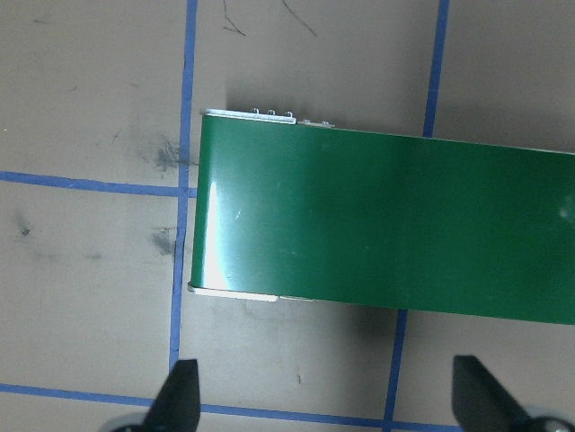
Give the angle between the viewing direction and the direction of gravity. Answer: 8 deg
